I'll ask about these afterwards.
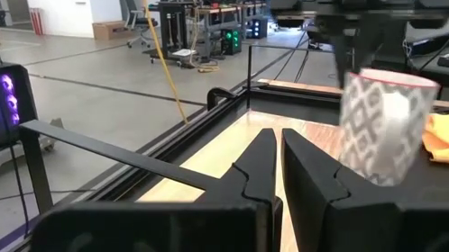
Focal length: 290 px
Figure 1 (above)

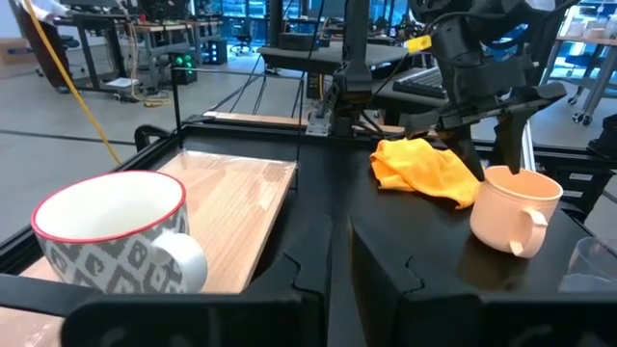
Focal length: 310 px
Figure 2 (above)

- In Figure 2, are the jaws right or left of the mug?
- Right.
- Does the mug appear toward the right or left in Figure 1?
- Right.
